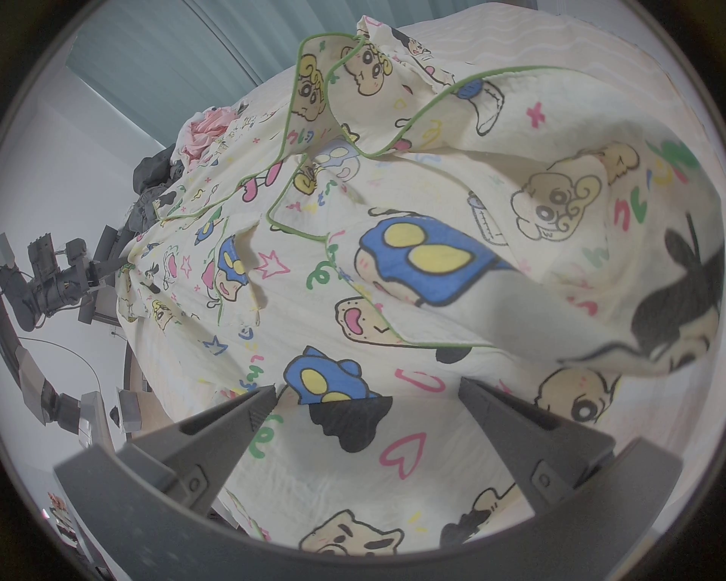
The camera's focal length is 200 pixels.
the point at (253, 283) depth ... 11.4 centimeters
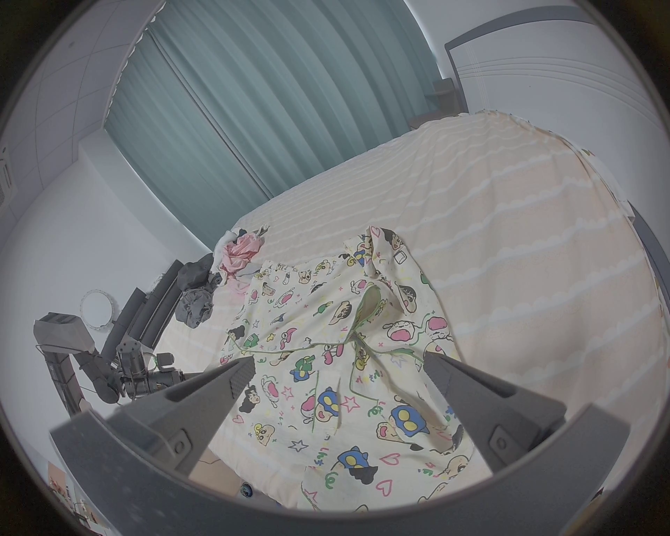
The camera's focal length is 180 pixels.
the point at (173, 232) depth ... 199.4 centimeters
